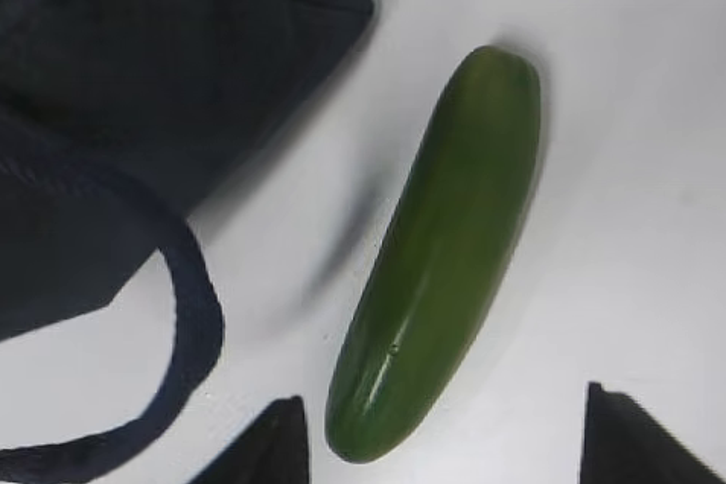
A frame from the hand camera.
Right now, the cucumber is 15.5 cm from the gripper tips.
